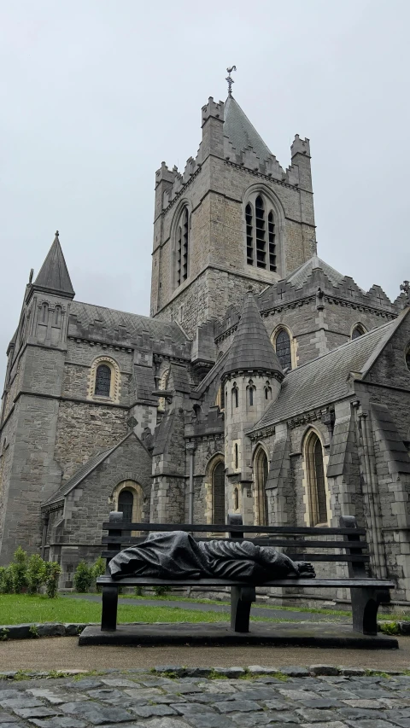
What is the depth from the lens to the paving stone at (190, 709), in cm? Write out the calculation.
Edges: (170, 706), (215, 712)
True span across the line of sight: about 31.3 cm
Span in pixels = sqrt((215 - 170)^2 + (712 - 706)^2) = 45 px
Focal length: about 580 px
Distance from the camera = focal length * true span / span in pixels = 580 * 31.3 / 45 = 403.4 cm
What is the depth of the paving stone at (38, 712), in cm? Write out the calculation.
Edges: (16, 715), (56, 712)
True span across the line of sight: about 26.4 cm
Span in pixels = sqrt((56 - 16)^2 + (715 - 712)^2) = 40 px
Distance from the camera = focal length * true span / span in pixels = 580 * 26.4 / 40 = 382.8 cm
